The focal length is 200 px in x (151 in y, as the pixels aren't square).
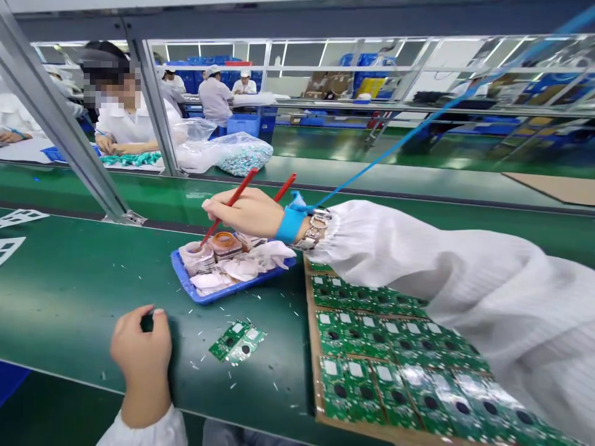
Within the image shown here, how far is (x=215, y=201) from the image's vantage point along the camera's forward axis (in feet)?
0.684

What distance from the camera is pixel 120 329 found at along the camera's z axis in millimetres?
201

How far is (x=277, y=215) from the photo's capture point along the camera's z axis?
0.681ft

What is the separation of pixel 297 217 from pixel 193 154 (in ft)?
2.335

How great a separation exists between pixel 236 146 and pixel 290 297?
0.679 m

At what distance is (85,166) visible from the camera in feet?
0.864

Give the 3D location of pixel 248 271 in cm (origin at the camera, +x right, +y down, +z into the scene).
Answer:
(-7.7, 10.4, 31.0)

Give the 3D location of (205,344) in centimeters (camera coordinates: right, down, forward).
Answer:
(-13.4, 24.6, 26.7)

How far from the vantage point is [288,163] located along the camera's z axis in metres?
3.068

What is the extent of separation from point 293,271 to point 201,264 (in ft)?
0.660

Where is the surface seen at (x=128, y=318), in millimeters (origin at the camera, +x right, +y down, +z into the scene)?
(-228, 181, 213)

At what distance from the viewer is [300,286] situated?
40.5 centimetres

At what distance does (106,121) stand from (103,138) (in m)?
0.257

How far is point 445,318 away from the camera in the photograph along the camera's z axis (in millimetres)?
229

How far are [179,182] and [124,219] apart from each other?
0.347 metres

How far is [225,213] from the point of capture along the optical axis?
0.196 m

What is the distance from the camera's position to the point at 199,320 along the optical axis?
29.1 cm

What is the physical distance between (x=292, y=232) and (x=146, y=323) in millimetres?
264
